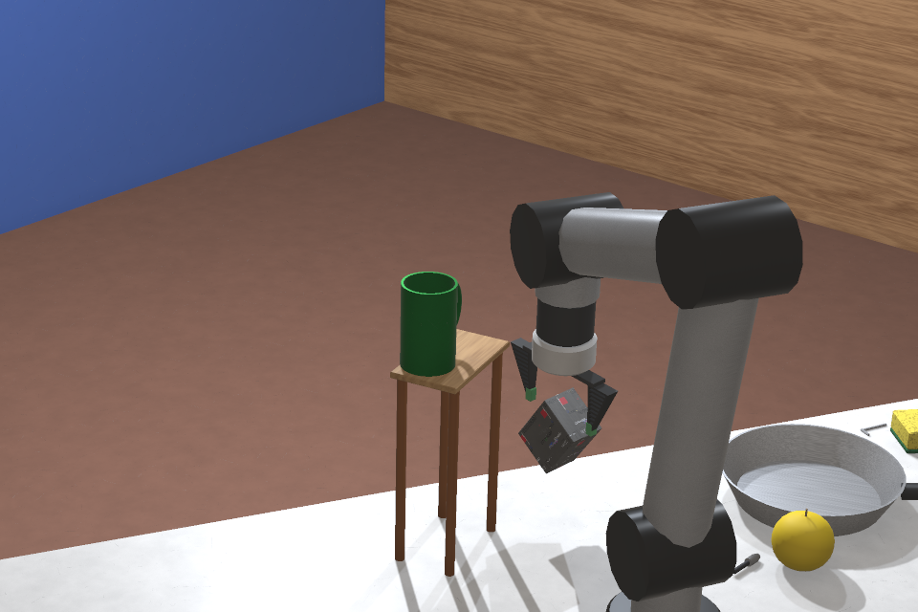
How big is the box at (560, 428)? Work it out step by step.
Actual span ≈ 9.2 cm
Endpoints: (529, 451), (587, 410)
Span in pixels = sqrt((587 - 529)^2 + (451 - 410)^2) = 71 px
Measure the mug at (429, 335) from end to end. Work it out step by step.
Actual span ≈ 12.2 cm
Endpoints: (429, 376), (431, 272)
Span in pixels = sqrt((431 - 429)^2 + (376 - 272)^2) = 104 px
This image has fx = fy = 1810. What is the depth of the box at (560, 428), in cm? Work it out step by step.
Distance from the camera = focal length * actual span / span in pixels = 1810 * 9.2 / 71 = 234.5 cm
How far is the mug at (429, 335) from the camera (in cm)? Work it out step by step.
Distance from the camera = focal length * actual span / span in pixels = 1810 * 12.2 / 104 = 212.3 cm
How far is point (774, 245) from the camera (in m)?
1.763
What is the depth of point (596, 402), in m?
2.166
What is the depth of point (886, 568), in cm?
221.0
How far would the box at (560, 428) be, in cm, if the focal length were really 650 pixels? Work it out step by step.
Distance from the camera = focal length * actual span / span in pixels = 650 * 9.2 / 71 = 84.2 cm
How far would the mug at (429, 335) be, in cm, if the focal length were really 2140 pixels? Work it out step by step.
Distance from the camera = focal length * actual span / span in pixels = 2140 * 12.2 / 104 = 251.0 cm
